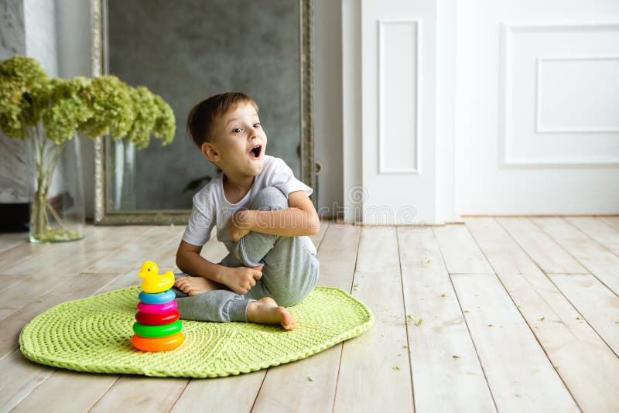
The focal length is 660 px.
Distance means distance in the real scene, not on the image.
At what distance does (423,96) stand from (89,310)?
1844mm

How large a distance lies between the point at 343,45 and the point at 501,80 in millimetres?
784

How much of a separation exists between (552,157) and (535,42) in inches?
21.8

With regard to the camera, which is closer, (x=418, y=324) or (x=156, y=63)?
(x=418, y=324)

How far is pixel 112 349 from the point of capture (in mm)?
1415

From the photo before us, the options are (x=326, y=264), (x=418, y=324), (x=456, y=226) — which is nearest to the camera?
(x=418, y=324)

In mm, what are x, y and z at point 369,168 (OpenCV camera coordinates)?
(277, -173, 3045)

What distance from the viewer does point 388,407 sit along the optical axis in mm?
1149

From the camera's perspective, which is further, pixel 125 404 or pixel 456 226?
pixel 456 226

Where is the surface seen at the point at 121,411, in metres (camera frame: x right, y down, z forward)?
(-0.33, 0.36, 1.15)

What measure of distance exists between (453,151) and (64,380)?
7.14 ft

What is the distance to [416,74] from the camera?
2969 millimetres

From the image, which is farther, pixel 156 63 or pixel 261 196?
pixel 156 63

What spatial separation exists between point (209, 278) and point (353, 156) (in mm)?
1602

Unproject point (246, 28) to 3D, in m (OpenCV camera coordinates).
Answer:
(-0.29, -0.83, 3.08)

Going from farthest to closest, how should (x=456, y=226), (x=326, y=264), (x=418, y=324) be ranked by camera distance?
(x=456, y=226) → (x=326, y=264) → (x=418, y=324)

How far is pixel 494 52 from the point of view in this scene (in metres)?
3.16

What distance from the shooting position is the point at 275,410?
45.1 inches

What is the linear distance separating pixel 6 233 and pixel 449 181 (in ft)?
6.56

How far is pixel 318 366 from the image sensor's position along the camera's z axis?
52.5 inches

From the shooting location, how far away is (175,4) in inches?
121

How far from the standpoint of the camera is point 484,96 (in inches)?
126

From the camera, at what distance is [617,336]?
1492 mm
